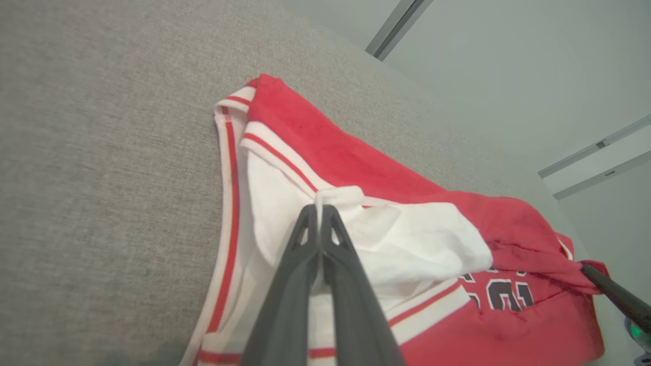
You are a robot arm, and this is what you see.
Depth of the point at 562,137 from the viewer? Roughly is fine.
0.92 m
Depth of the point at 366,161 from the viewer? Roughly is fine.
0.17 m
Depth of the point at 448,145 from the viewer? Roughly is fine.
0.31 m
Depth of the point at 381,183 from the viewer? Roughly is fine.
0.17 m
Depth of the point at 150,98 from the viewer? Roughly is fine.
0.13 m
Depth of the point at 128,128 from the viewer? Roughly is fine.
0.11 m
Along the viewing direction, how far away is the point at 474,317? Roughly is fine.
0.16 m
